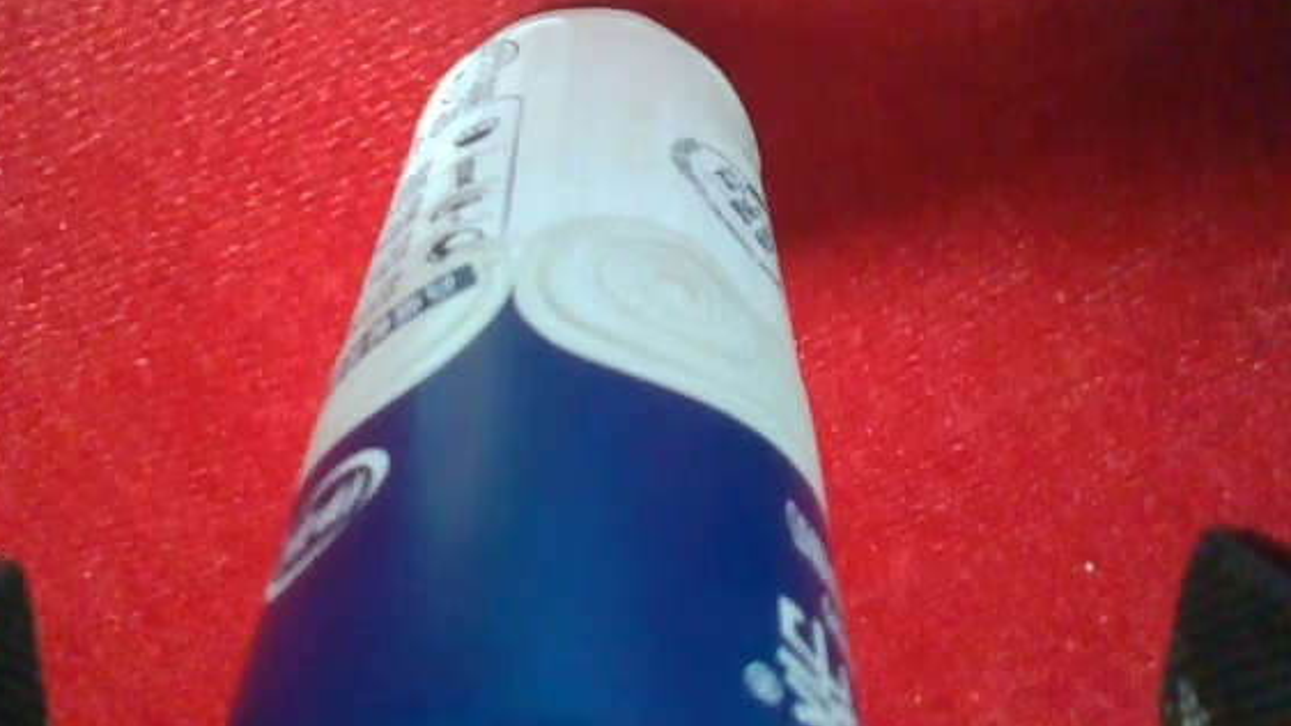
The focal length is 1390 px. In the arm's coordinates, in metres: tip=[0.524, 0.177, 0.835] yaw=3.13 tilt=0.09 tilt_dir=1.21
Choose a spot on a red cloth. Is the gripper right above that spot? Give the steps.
Red cloth: pixel (138, 42)
Going straight down, the gripper lands at: (606, 173)
Error right in the image ≈ -0.070 m
Error up in the image ≈ 0.021 m
Image right, in the arm's axes = (cos(yaw), sin(yaw)) = (cos(3.13), sin(3.13)) = (-1.000, 0.012)
Image up, in the arm's axes = (-sin(yaw), cos(yaw)) = (-0.012, -1.000)
Move = error right × image right + error up × image up = -0.070 × (-1.000, 0.012) + 0.021 × (-0.012, -1.000) = (0.070, -0.022) m
Target = tip + move = (0.524, 0.177) + (0.070, -0.022) = (0.594, 0.155) m
Length of the move = √(0.070² + (-0.022)²) = 0.073 m
Lined up (within 0.02 m)? 0.073 ≥ 0.02, so no
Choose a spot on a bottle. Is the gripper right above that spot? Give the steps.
Bottle: pixel (552, 612)
Going straight down, the gripper lands at: (606, 173)
Error right in the image ≈ -0.004 m
Error up in the image ≈ 0.024 m (measured in the arm's xy plane; from this camera angle, the point appears below the landing spot)
Image right, in the arm's axes = (cos(yaw), sin(yaw)) = (cos(3.13), sin(3.13)) = (-1.000, 0.012)
Image up, in the arm's axes = (-sin(yaw), cos(yaw)) = (-0.012, -1.000)
Move = error right × image right + error up × image up = -0.004 × (-1.000, 0.012) + 0.024 × (-0.012, -1.000) = (0.004, -0.024) m
Target = tip + move = (0.524, 0.177) + (0.004, -0.024) = (0.528, 0.153) m
Length of the move = √(0.004² + (-0.024)²) = 0.024 m
Lined up (within 0.02 m)? 0.024 ≥ 0.02, so no
